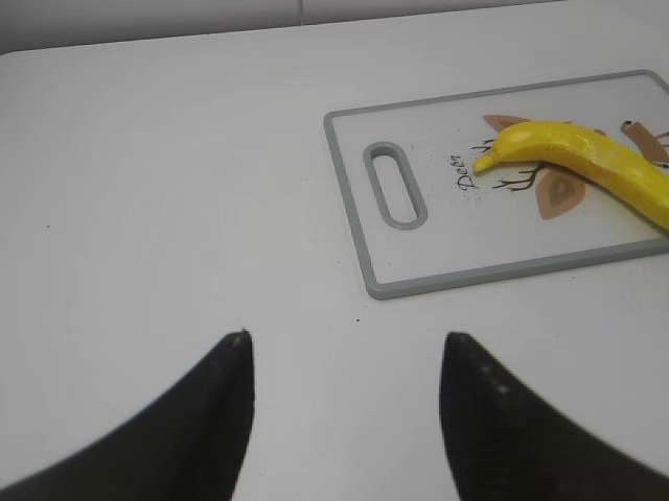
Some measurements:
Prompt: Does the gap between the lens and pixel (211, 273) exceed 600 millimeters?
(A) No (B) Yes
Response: A

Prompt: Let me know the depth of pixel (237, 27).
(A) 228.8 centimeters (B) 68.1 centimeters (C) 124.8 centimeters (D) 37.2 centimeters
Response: B

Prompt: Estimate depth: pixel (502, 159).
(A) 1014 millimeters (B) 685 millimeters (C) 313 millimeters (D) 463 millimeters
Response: D

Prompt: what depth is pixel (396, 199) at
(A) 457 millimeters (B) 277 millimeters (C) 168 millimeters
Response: A

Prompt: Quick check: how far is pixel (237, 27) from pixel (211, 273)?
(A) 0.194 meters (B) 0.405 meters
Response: B

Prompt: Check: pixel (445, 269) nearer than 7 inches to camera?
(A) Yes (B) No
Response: B

